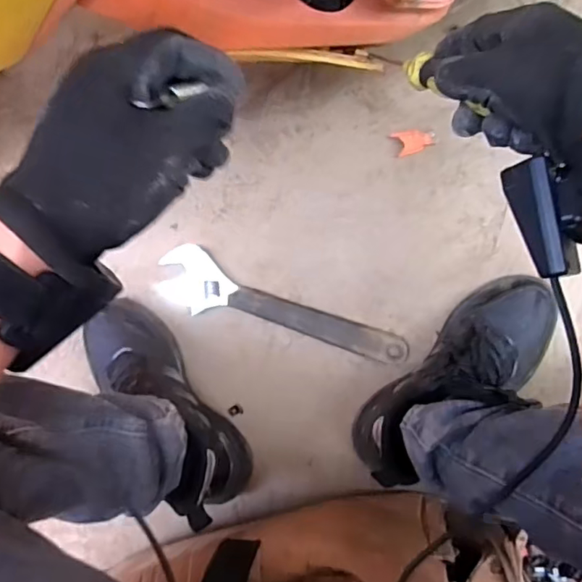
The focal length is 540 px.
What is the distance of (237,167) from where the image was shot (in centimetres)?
63.2

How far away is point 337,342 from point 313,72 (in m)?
0.307

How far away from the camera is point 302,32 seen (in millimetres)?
417

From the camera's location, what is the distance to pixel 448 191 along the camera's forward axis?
609 mm

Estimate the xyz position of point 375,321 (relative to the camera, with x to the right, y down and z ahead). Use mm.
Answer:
(96, 34, 617)

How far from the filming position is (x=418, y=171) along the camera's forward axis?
2.004 feet

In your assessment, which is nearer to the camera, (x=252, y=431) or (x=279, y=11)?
(x=279, y=11)

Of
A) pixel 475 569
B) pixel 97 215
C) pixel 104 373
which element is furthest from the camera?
pixel 104 373

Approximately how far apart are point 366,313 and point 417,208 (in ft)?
0.432

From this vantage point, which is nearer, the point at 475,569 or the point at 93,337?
the point at 475,569

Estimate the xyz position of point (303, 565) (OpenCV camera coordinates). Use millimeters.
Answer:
(11, 244, 483)

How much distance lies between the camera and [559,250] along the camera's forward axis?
0.976 feet

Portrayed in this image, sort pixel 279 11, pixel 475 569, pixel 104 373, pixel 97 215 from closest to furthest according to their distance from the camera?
pixel 97 215 → pixel 279 11 → pixel 475 569 → pixel 104 373

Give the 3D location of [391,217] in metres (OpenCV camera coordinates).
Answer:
(0.114, -0.084, 0.615)

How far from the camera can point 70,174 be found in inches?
9.21

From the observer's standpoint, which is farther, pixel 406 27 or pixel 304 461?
pixel 304 461

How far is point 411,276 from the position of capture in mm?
617

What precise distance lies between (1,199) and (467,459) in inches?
14.64

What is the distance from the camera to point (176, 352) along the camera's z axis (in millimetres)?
634

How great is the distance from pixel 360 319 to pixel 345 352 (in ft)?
0.133

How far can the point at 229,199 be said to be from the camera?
0.635m

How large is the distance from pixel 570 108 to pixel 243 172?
415 mm

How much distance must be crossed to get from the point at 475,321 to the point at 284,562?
0.974 ft
